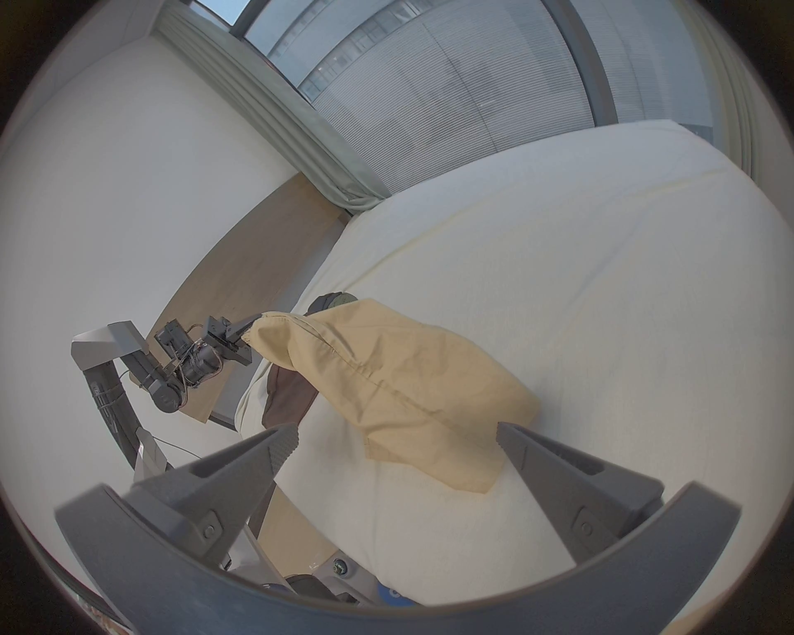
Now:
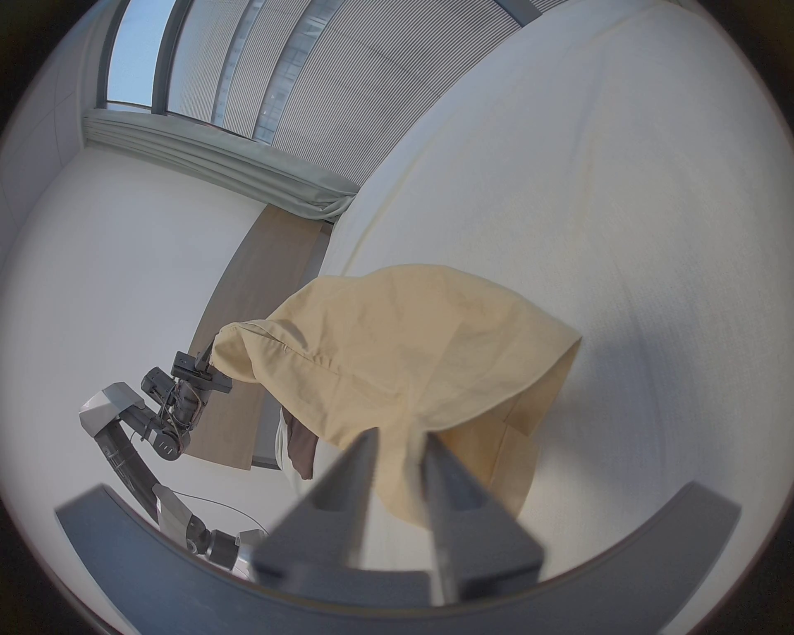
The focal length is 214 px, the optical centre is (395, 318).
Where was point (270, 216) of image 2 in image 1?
[297, 185]
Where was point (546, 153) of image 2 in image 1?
[560, 288]
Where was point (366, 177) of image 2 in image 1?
[399, 188]
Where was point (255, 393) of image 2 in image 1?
hidden
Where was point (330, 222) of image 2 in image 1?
[350, 213]
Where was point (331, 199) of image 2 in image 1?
[360, 193]
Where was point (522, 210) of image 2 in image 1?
[527, 321]
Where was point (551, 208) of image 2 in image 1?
[545, 331]
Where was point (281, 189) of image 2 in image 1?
[319, 165]
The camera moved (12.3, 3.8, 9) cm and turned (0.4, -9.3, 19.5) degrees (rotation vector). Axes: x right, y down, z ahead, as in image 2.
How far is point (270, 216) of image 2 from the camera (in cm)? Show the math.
Same point in image 1: (297, 185)
Lens distortion: too large to triangulate
Depth ≈ 111.7 cm
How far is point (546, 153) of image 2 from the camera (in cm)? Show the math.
Same point in image 1: (560, 288)
Lens distortion: too large to triangulate
Depth ≈ 17.2 cm
